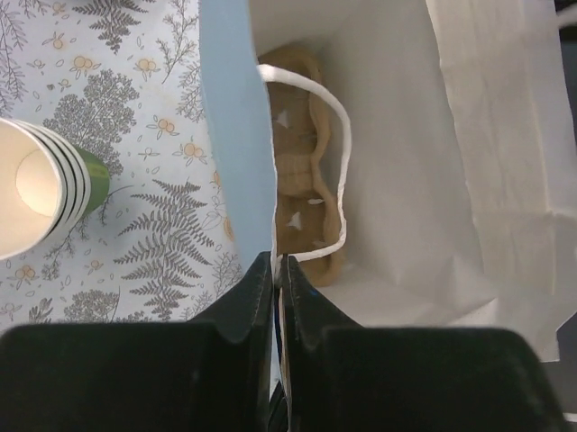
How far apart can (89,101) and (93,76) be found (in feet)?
0.079

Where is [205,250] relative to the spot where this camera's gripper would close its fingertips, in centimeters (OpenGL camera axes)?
(-8.3, -1.7, -24.0)

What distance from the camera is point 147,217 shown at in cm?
37.4

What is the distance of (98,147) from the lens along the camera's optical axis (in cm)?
35.6

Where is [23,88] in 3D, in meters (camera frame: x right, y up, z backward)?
(-0.248, 0.126, -0.337)

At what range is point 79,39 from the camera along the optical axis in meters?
0.340

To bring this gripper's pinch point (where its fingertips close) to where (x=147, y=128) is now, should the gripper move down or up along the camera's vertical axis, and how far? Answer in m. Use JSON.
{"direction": "up", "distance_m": 0.112}

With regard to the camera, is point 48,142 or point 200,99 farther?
point 200,99

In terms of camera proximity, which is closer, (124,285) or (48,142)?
(48,142)

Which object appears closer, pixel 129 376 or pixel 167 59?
pixel 129 376

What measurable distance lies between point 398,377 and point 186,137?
0.371 metres

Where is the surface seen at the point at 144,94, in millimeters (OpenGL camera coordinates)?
(-139, 128, -358)

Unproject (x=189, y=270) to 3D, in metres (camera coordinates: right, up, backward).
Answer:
(-0.101, -0.056, -0.389)

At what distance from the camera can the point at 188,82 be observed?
14.34 inches

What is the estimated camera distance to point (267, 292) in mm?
99

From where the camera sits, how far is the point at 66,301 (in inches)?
14.53

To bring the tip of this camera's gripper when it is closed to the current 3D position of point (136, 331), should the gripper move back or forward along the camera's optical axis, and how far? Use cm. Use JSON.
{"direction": "back", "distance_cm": 11.7}

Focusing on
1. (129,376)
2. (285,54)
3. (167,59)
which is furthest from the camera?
(167,59)

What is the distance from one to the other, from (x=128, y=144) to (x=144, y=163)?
24 millimetres

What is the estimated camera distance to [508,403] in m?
0.029

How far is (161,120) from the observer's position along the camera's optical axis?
0.364m

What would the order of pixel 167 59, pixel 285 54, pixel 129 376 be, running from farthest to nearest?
pixel 167 59 > pixel 285 54 > pixel 129 376

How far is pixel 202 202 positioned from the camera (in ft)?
1.254

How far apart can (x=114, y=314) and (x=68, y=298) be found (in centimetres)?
4.8

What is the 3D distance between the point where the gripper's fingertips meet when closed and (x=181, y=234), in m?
0.256

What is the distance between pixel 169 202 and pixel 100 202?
0.066m

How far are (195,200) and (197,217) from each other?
19 mm
